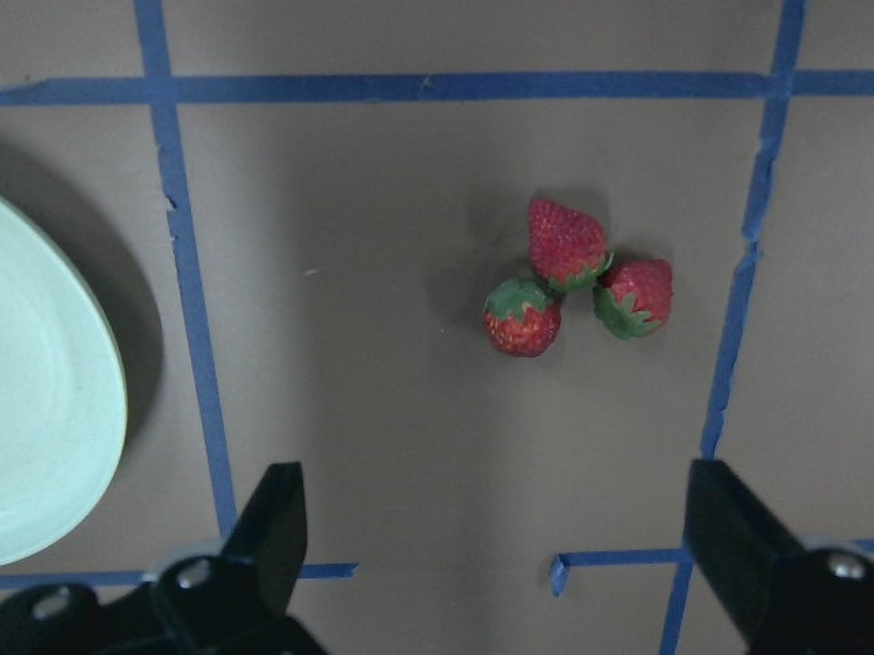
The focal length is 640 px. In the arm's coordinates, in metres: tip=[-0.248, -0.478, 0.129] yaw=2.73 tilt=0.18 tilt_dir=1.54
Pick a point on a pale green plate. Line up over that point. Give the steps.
Pale green plate: at (62, 375)
Where the gripper would land: (459, 305)
Gap right in the picture ≈ -0.170 m
Gap up in the picture ≈ -0.023 m
Picture right, in the arm's axes = (cos(yaw), sin(yaw)) = (cos(2.73), sin(2.73)) = (-0.916, 0.400)
Picture up, in the arm's axes = (-sin(yaw), cos(yaw)) = (-0.400, -0.916)
Move = gap right * picture right + gap up * picture up = -0.170 * (-0.916, 0.400) + (-0.023) * (-0.400, -0.916) = (0.165, -0.047) m
Goal = tip + move = (-0.248, -0.478) + (0.165, -0.047) = (-0.083, -0.525) m
Distance to move = sqrt(0.165^2 + (-0.047)^2) = 0.172 m
Lined up already (within 0.02 m)? 0.172 >= 0.02, so no
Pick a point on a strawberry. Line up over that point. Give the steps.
Strawberry: at (523, 314)
Where the gripper would land: (459, 305)
Gap right in the picture ≈ 0.024 m
Gap up in the picture ≈ 0.005 m
Picture right, in the arm's axes = (cos(yaw), sin(yaw)) = (cos(2.73), sin(2.73)) = (-0.916, 0.400)
Picture up, in the arm's axes = (-sin(yaw), cos(yaw)) = (-0.400, -0.916)
Move = gap right * picture right + gap up * picture up = 0.024 * (-0.916, 0.400) + 0.005 * (-0.400, -0.916) = (-0.024, 0.005) m
Goal = tip + move = (-0.248, -0.478) + (-0.024, 0.005) = (-0.272, -0.473) m
Distance to move = sqrt((-0.024)^2 + 0.005^2) = 0.025 m
Lined up already (within 0.02 m)? 0.025 >= 0.02, so no
